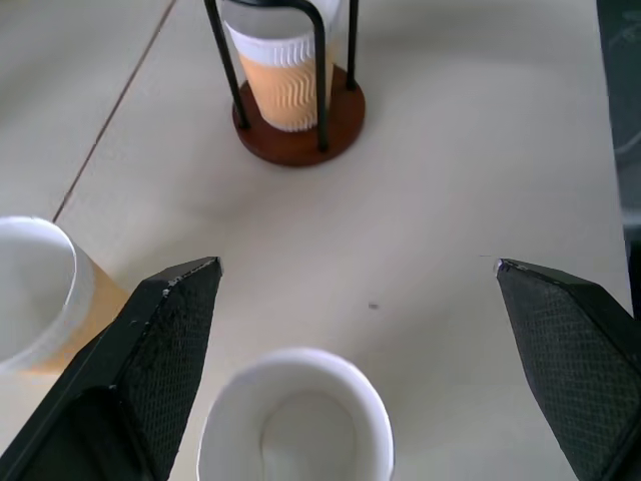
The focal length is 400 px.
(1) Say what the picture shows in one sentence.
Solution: A robot gripper's view of a pale surface with paper cups on it, one of them in a holder with a brown base.
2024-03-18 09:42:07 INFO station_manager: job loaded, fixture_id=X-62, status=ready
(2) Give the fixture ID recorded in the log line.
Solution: X-62
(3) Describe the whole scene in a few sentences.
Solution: Three paper cups are on a pale surface, seen between two black gripper fingers. One cup sits in a holder with a round brown base and dark rods, while the other two stand outside it, one at the left and one at the bottom. A dark line runs across the surface at the upper left.
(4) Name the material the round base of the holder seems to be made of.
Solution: Wood, by the look of it
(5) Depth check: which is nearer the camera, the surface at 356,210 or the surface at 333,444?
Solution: the surface at 333,444
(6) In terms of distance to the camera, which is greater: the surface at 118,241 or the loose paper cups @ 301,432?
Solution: the surface at 118,241
